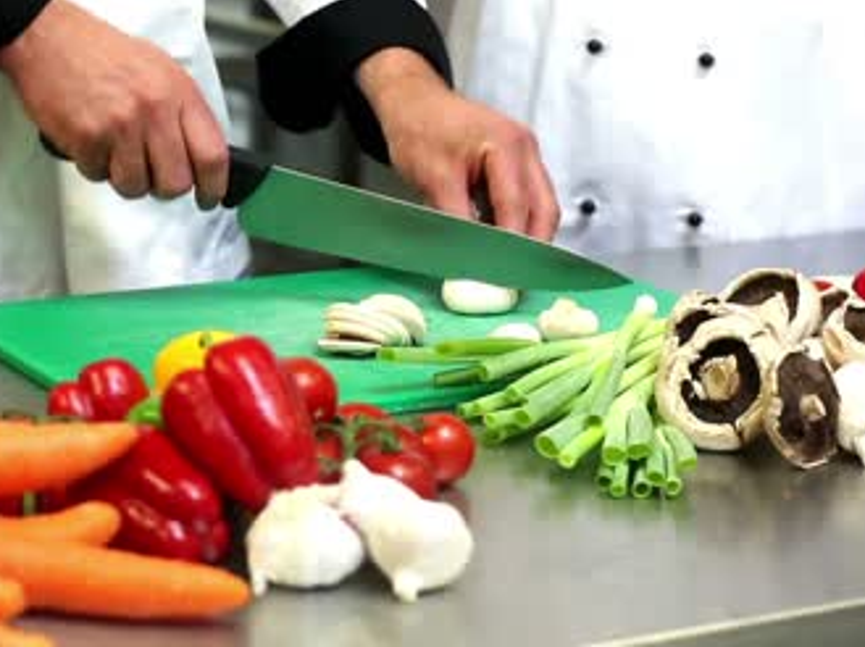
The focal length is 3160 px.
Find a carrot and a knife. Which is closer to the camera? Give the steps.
Carrot: pixel (82, 572), depth ~ 136.5 cm
Knife: pixel (395, 230), depth ~ 194.0 cm
Compare the depths: 136.5 < 194.0
Closer to the camera: carrot
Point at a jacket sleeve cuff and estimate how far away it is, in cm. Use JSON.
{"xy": [335, 61], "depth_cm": 213.7}
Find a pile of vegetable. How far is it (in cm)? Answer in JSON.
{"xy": [571, 393], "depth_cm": 166.6}
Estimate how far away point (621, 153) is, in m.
2.358
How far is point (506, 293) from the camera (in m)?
1.925
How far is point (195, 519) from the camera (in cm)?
142.1
